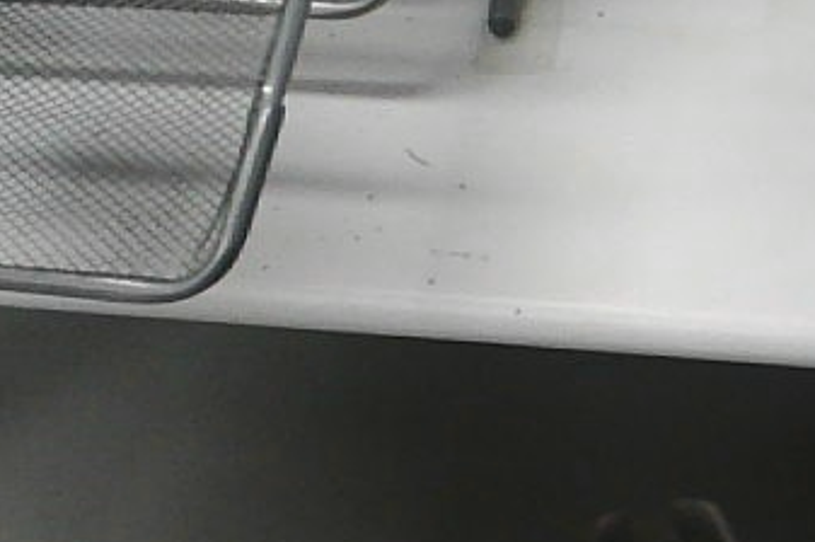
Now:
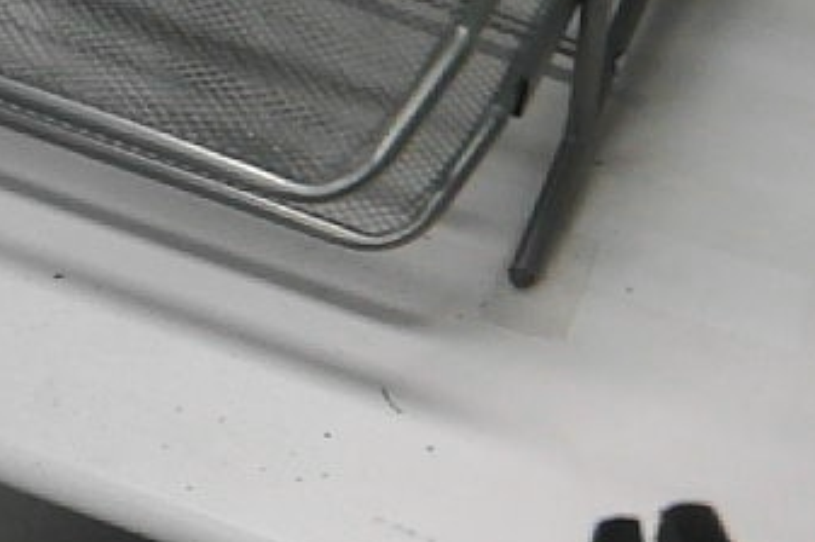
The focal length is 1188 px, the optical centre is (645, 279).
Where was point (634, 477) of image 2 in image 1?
[646, 162]
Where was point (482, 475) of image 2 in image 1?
[513, 195]
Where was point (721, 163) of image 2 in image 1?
out of view
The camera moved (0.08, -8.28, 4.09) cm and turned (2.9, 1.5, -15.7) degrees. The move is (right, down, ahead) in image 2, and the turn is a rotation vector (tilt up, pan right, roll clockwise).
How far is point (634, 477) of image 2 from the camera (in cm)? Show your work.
Same point in image 1: (646, 162)
Lens distortion: small
With the camera's turn undone = (646, 162) rotated by (-2.9, -1.5, 15.7) degrees = (639, 222)
Shift in y = 222 - 477 = -255 px
Pixels from centre = 222 - 279 = -57 px
Depth = (focal length * move down - pixels from centre * move ahead) / shift = (1188 * (-8.28) - (-57) * 4.09) / (-255) = (-9836.64 - (-233.13)) / (-255) = -9603.51 / (-255) = 37.7 cm
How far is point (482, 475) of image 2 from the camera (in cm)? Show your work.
Same point in image 1: (513, 195)
Lens distortion: small
With the camera's turn undone = (513, 195) rotated by (-2.9, -1.5, 15.7) degrees = (502, 218)
Shift in y = 218 - 475 = -257 px
Pixels from centre = 218 - 279 = -61 px
Depth = (focal length * move down - pixels from centre * move ahead) / shift = (1188 * (-8.28) - (-61) * 4.09) / (-257) = (-9836.64 - (-249.49)) / (-257) = -9587.15 / (-257) = 37.3 cm
